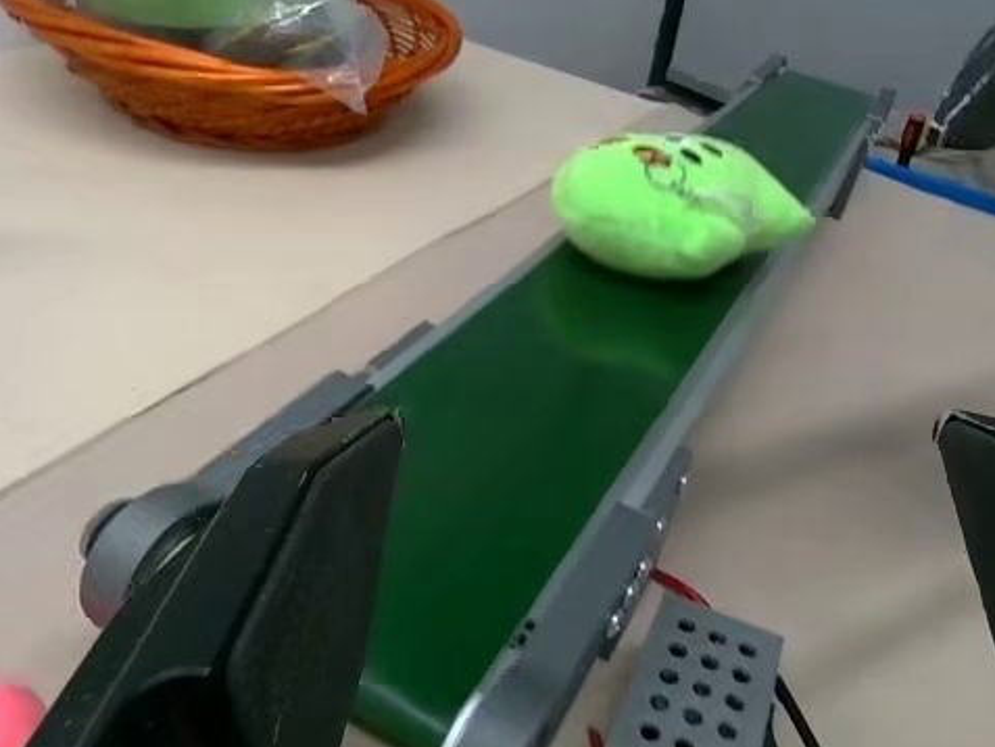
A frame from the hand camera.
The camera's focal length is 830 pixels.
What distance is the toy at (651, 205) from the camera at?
Roughly 312 millimetres.
